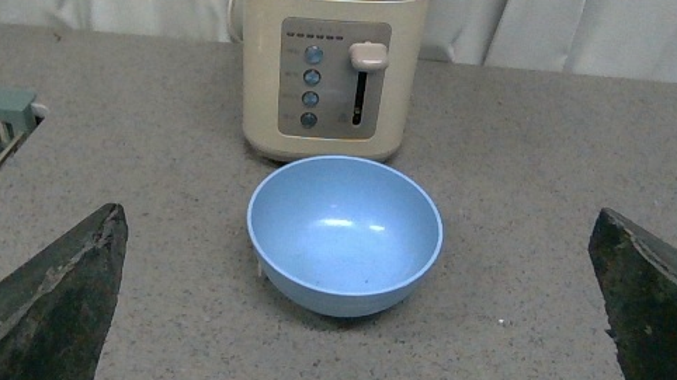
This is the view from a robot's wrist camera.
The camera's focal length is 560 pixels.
To point my fingers straight at the blue bowl at (344, 229), up or down in my image?

Down

Along the line the hand is pointing, how far ahead of the fingertips does the blue bowl at (344, 229) lie?

26.6 cm

